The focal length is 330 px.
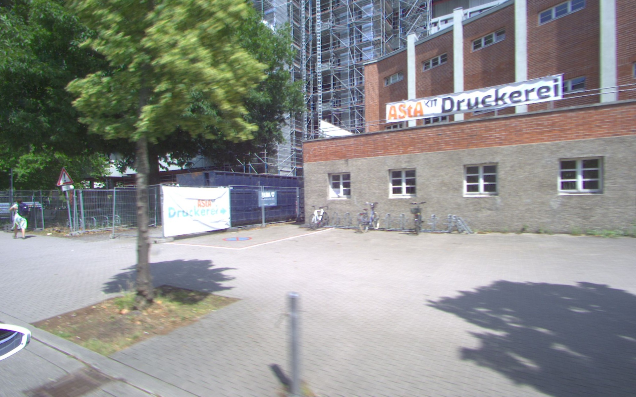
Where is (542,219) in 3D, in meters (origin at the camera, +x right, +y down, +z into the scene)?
(7.68, 0.48, 11.17)

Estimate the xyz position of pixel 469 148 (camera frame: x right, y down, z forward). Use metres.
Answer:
(5.71, -2.03, 12.27)

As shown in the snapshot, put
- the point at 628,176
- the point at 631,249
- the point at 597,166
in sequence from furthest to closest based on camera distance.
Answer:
the point at 597,166, the point at 628,176, the point at 631,249

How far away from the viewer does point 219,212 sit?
14.1 metres

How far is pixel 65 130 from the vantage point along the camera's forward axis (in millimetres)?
14294

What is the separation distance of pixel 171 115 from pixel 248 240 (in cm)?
731

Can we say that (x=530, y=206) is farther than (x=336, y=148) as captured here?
No

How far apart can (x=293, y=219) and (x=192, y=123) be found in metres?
16.1

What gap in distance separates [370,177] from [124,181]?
182ft

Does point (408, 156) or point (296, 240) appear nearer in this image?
point (296, 240)

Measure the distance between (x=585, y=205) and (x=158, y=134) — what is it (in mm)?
12557

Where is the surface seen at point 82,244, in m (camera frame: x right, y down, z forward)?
(-8.17, 1.33, 11.27)

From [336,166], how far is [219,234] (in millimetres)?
5939

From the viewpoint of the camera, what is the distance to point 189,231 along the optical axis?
12.4 m

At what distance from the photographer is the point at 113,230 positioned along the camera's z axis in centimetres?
1556

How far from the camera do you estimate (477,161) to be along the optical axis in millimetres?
12129

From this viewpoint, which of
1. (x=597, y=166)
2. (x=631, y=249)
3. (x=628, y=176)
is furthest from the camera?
(x=597, y=166)

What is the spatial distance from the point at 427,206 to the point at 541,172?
3.96 meters

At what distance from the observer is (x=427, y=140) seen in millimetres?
13025

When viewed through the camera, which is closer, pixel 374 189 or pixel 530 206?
pixel 530 206

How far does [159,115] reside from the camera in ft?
12.7

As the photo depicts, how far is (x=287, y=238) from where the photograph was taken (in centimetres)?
1171

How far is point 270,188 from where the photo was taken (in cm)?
1790
